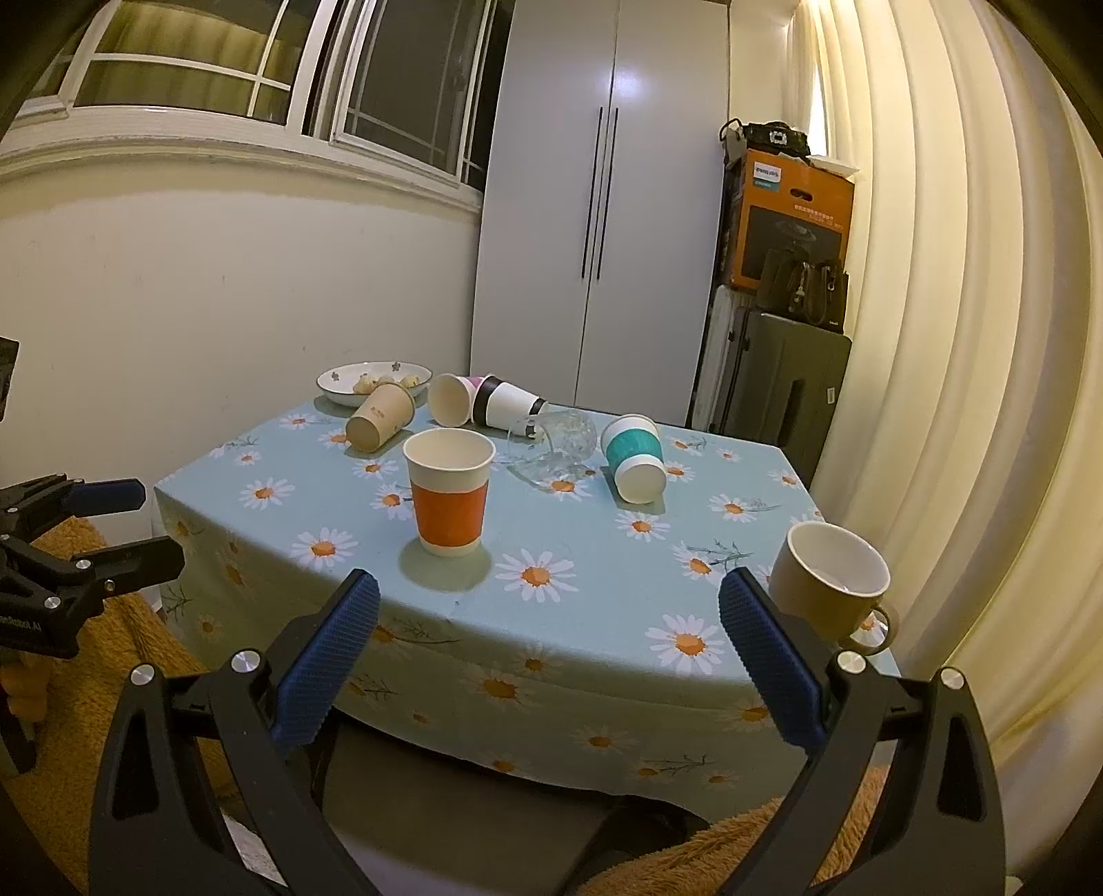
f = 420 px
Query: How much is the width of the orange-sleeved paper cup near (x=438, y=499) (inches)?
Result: 2.4 inches.
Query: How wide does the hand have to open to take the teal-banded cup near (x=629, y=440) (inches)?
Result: 2.3 inches.
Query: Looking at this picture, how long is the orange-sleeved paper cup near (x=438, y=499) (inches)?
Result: 4.2 inches.
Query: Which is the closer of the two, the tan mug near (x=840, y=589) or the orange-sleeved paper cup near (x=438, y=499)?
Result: The tan mug.
